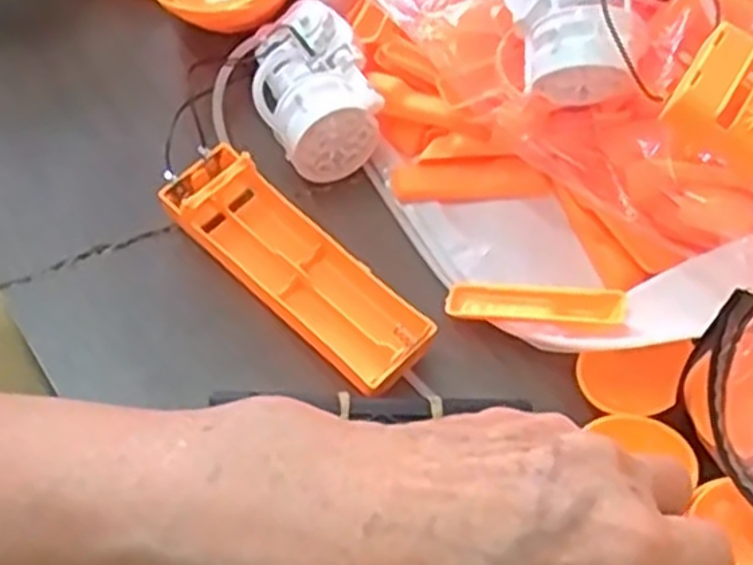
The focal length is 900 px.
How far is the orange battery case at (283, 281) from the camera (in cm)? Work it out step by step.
Edge pixels: (189, 167), (408, 369)
Real size: about 10.8 cm
Size in pixels = sqrt((408 - 189)^2 + (369 - 167)^2) = 298 px
Depth = focal length * real size / size in pixels = 900 * 10.8 / 298 = 32.6 cm
